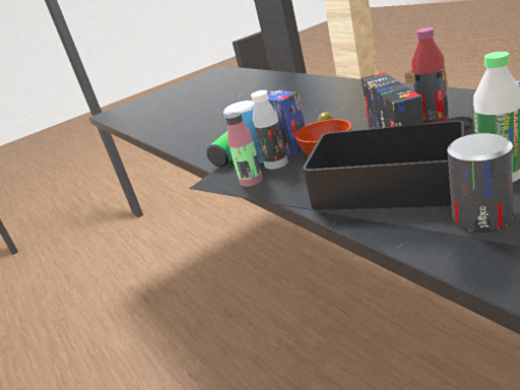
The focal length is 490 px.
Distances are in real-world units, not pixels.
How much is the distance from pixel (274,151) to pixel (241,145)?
9.0cm
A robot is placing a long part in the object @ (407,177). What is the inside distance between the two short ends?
22.6cm
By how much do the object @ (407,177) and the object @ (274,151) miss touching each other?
10.6cm
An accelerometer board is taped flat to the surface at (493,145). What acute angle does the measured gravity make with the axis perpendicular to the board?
0 degrees
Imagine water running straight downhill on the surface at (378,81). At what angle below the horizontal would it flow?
0 degrees
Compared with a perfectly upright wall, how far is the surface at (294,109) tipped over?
0 degrees
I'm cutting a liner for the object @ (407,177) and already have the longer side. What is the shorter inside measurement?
13.9cm
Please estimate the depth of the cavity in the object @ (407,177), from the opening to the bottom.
6.7cm
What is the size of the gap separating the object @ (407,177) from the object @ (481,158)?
0.8cm
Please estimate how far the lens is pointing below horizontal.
26 degrees
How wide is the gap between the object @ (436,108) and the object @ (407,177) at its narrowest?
15.6cm
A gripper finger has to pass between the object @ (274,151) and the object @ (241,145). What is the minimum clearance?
2.8cm
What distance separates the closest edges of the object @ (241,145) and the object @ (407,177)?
12.5cm
